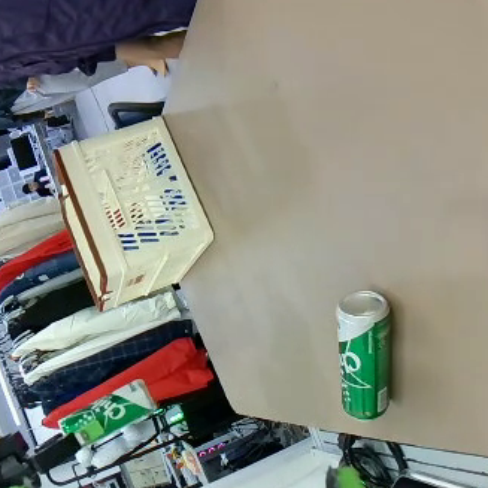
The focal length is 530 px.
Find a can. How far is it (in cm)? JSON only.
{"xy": [363, 312], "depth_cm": 51.6}
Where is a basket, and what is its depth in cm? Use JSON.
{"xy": [133, 215], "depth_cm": 88.0}
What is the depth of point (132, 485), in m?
4.255
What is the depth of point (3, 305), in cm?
222.6
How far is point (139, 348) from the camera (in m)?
2.286
